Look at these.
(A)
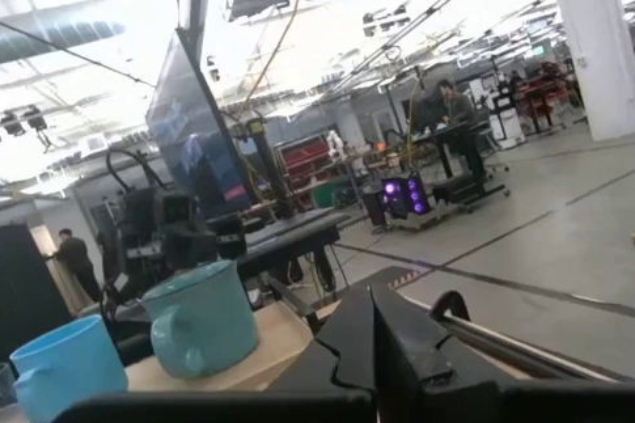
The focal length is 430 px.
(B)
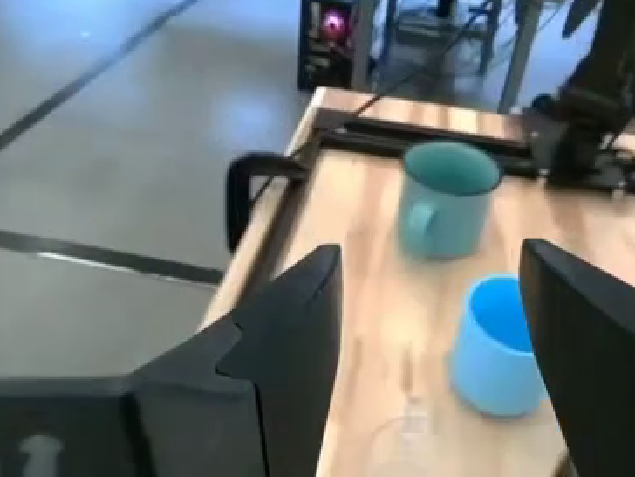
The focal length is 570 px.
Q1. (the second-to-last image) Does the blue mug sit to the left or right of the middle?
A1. Left.

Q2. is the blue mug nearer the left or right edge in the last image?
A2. Right.

